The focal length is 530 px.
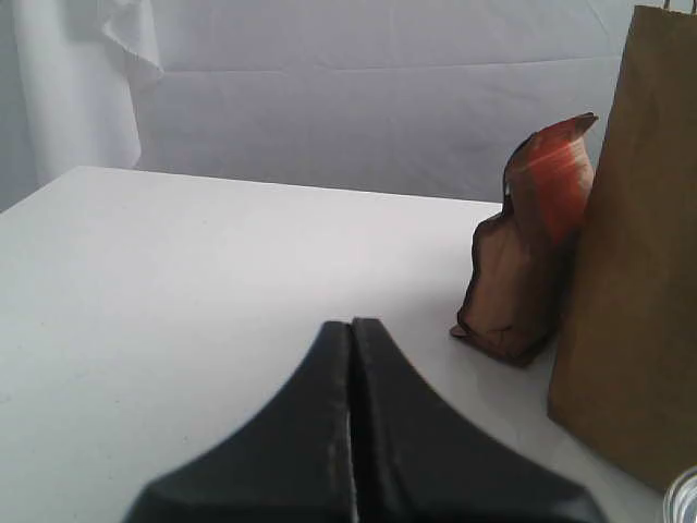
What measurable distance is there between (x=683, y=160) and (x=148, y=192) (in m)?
0.56

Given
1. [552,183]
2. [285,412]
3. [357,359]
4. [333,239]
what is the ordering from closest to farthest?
[285,412]
[357,359]
[552,183]
[333,239]

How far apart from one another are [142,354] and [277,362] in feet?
0.33

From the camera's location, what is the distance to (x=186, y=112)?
0.89m

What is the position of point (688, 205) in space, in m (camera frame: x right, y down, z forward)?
(0.156, -0.015, 0.248)

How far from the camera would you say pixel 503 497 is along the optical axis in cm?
5.3

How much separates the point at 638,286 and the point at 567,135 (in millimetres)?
111

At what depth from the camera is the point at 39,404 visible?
1.169 ft

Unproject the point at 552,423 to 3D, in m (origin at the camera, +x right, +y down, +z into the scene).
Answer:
(0.138, 0.124, 0.361)

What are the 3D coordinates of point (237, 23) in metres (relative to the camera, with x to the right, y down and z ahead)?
(-0.163, -0.320, 0.808)

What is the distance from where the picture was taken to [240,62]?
2.745ft

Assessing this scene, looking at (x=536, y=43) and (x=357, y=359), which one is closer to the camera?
(x=357, y=359)

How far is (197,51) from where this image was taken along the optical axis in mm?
836

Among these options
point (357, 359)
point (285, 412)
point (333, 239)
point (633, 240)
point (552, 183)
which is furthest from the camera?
point (333, 239)

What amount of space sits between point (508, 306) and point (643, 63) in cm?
18.5

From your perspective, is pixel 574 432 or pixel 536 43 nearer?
pixel 574 432

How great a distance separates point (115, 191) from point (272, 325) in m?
0.33

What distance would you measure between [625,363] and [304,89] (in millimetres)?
662

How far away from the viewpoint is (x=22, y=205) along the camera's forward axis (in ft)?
1.98

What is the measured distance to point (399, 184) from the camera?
90.7cm

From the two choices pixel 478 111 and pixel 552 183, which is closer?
pixel 552 183

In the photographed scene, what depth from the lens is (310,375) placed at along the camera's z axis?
0.09 metres

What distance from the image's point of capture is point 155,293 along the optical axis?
1.530ft
